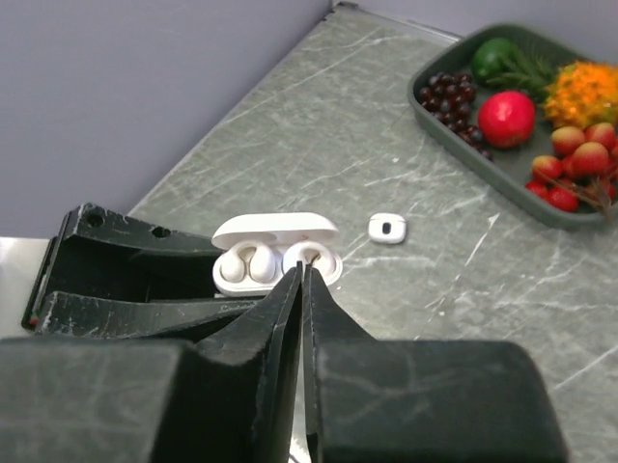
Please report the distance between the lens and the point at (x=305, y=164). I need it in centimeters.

~65.1 centimeters

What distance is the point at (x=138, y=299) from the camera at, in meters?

~0.212 meters

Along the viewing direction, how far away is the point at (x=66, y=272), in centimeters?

~18.5 centimeters

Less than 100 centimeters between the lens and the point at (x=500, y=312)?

yes

